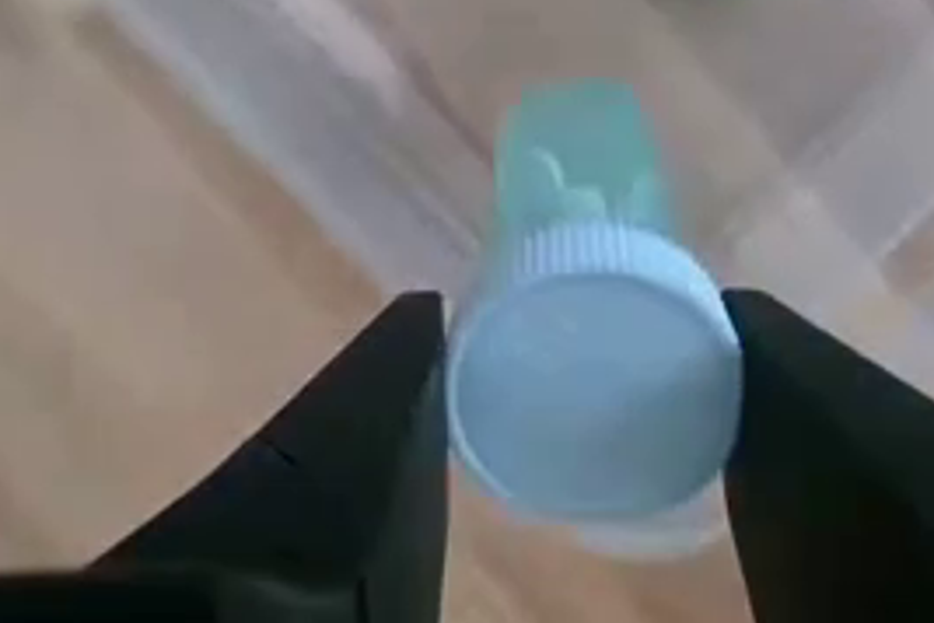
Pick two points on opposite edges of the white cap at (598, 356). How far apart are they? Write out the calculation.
Real span ≈ 2.5 cm
Opposite edges: (571, 523), (620, 226)
Span in the image = √((620 − 571)² + (523 − 226)²) = 301 px
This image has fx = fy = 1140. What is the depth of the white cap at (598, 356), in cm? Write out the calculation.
Distance from the camera = focal length × real span ÷ span in the image = 1140 × 2.5 ÷ 301 = 9.5 cm
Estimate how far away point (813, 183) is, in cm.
24.0
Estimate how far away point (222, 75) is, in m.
0.24
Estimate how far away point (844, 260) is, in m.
0.24
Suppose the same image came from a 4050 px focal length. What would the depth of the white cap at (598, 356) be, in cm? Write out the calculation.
Distance from the camera = focal length × real span ÷ span in the image = 4050 × 2.5 ÷ 301 = 33.6 cm
